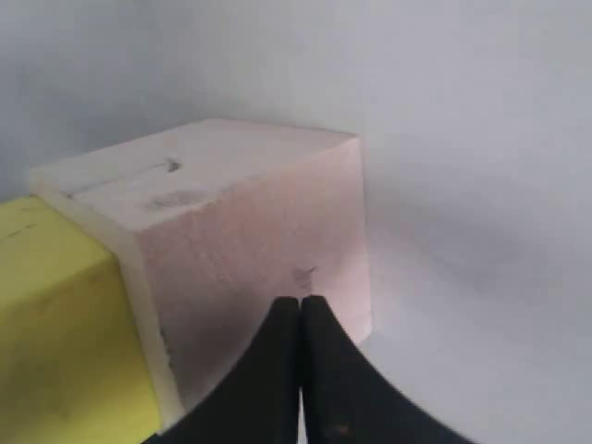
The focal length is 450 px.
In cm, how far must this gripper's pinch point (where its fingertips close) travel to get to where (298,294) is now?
2.6

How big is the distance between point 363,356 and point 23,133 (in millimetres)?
455

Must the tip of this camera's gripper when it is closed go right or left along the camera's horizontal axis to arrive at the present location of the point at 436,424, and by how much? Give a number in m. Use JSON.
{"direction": "right", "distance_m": 0.018}

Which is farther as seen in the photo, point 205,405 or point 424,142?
point 424,142

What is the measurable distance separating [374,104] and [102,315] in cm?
9.9

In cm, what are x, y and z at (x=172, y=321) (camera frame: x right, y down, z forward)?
(-3.0, 2.9, 11.4)

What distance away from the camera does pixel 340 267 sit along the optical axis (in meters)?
0.16

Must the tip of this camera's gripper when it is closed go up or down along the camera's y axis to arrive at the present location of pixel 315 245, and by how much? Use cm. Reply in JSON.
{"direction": "up", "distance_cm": 2.0}

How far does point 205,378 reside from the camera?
0.13 m

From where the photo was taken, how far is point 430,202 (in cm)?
14.1

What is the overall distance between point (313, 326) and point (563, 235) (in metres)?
0.07

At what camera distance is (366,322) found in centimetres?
17.9

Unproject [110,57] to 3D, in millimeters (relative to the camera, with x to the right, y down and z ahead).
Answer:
(-103, -82, 257)

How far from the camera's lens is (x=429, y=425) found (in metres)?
0.06

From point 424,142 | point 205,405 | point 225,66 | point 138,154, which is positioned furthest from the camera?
point 225,66

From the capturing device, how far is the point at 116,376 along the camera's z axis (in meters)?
0.13

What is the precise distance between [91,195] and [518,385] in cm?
13.9

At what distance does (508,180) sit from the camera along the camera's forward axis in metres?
0.12

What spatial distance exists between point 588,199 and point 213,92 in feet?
0.48

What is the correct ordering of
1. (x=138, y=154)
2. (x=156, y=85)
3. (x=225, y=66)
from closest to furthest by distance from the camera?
(x=138, y=154)
(x=225, y=66)
(x=156, y=85)

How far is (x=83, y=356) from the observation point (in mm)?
118

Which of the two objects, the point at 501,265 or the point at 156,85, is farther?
the point at 156,85

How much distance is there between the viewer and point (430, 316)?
0.16 meters

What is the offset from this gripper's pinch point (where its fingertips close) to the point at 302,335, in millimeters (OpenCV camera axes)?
(0, -5, -21)

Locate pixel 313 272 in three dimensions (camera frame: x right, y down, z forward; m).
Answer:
(0.006, 0.023, 0.149)

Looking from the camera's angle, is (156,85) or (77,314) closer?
(77,314)

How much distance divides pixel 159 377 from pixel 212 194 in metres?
0.05
